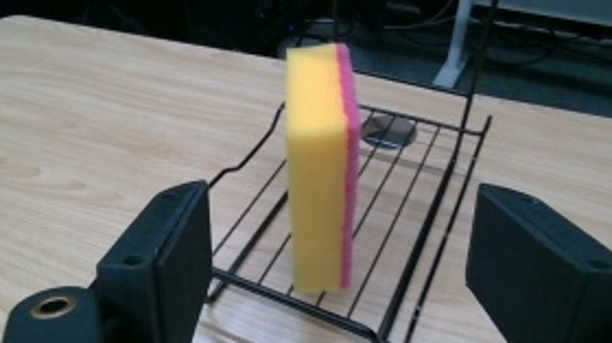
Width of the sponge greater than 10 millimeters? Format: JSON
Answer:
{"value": true}
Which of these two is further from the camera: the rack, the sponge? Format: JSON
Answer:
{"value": "rack"}
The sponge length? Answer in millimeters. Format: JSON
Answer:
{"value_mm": 124}
